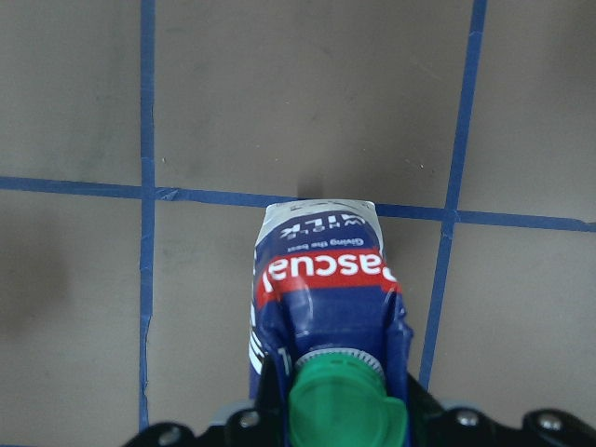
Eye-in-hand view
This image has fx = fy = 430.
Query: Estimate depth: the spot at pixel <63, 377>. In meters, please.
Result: 0.366 m
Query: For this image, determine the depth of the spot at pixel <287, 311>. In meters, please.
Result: 0.143 m
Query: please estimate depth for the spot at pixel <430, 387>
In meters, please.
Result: 0.373 m
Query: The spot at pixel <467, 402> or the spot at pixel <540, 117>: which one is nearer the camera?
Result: The spot at pixel <540, 117>
